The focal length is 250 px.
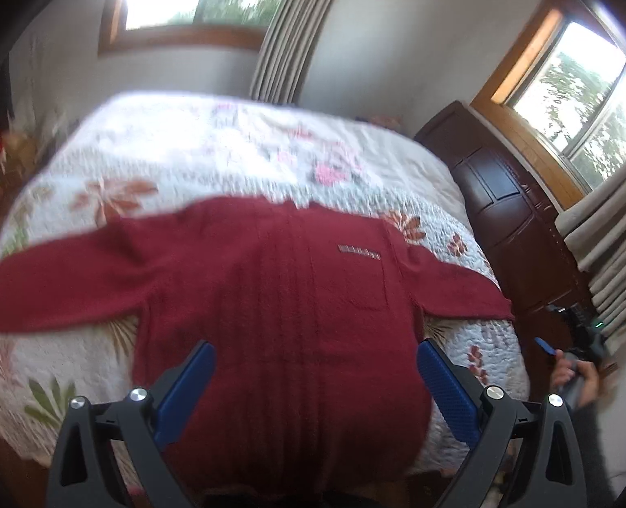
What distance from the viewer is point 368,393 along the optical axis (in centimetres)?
29.8

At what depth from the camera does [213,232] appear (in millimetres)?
349

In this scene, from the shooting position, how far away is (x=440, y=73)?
1448 millimetres

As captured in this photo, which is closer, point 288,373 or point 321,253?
point 288,373

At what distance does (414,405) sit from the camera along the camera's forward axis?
32.4 cm

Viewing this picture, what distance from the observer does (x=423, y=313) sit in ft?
1.46

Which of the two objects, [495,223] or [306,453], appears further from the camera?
[495,223]

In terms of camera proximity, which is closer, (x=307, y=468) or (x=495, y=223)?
(x=307, y=468)

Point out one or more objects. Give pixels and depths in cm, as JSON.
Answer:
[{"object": "dark wooden headboard", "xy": [503, 204], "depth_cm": 94.8}, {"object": "white floral quilt", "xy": [218, 154], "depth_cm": 81.7}, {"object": "dark red knit sweater", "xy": [284, 301], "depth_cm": 31.5}]

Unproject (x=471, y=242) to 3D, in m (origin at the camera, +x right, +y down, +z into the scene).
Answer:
(0.483, -0.041, 0.654)

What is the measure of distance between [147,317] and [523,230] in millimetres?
1320

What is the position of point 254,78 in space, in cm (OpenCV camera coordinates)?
(-40.8, -123.3, 140.2)

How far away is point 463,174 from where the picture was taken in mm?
1181

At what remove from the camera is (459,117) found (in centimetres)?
125.4

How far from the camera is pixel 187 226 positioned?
35.1cm

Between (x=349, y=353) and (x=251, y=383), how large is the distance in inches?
5.36

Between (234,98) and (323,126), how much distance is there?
991 millimetres

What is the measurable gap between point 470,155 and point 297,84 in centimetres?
125.3
